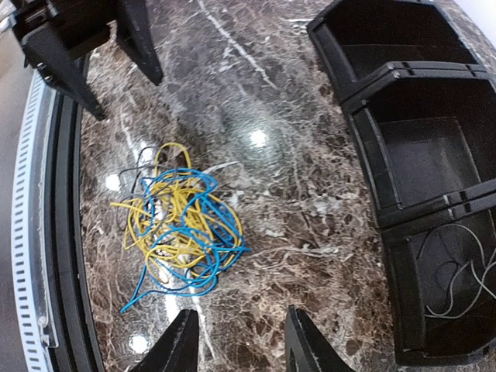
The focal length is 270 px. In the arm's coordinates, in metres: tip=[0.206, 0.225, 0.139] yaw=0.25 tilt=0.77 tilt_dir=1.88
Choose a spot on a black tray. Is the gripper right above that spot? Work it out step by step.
Black tray: pixel (421, 124)
Going straight down, the gripper lands at: (251, 295)
Error right in the image ≈ 0.198 m
Error up in the image ≈ 0.165 m
Image right, in the arm's axes = (cos(yaw), sin(yaw)) = (cos(0.25), sin(0.25)) = (0.969, 0.247)
Image up, in the arm's axes = (-sin(yaw), cos(yaw)) = (-0.247, 0.969)
Move = error right · image right + error up · image up = 0.198 · (0.969, 0.247) + 0.165 · (-0.247, 0.969) = (0.151, 0.209) m
Target = tip + move = (0.206, 0.225) + (0.151, 0.209) = (0.357, 0.434) m
Distance to move = √(0.151² + 0.209²) = 0.258 m
Lined up (within 0.02 m)? 0.258 ≥ 0.02, so no
